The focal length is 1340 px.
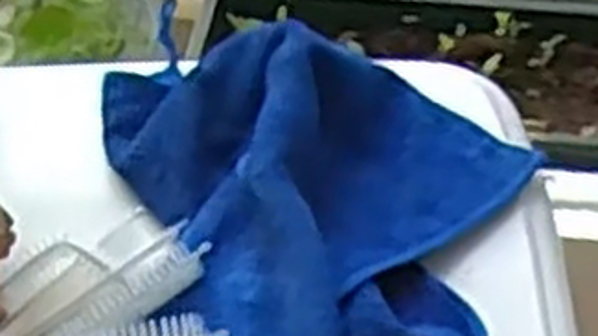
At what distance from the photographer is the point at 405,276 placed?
20.00 inches

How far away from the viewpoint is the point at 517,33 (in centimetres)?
100.9

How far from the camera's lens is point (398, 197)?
1.766 feet

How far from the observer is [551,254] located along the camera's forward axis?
0.533m

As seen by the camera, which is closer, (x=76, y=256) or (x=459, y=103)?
(x=76, y=256)

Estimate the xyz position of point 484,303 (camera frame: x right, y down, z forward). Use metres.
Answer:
(0.068, 0.050, 0.505)

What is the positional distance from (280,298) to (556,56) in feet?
1.899

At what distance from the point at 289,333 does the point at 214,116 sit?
119 mm

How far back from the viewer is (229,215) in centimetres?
51.0

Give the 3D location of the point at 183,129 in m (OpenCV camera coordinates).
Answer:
(-0.047, -0.016, 0.544)

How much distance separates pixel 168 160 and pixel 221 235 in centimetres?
4.9

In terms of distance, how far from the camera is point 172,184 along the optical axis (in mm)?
528

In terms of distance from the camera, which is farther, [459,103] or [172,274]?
[459,103]

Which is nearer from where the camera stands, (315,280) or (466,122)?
(315,280)

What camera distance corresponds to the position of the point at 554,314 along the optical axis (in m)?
0.506

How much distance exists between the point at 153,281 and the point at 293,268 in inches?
2.02

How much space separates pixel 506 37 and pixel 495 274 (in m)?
0.516

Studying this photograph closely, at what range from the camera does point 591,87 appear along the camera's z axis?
1.002m

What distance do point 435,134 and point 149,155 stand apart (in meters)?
0.119

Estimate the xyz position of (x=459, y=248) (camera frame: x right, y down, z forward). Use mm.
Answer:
(61, 31, 521)

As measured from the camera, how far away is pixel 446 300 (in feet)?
1.641
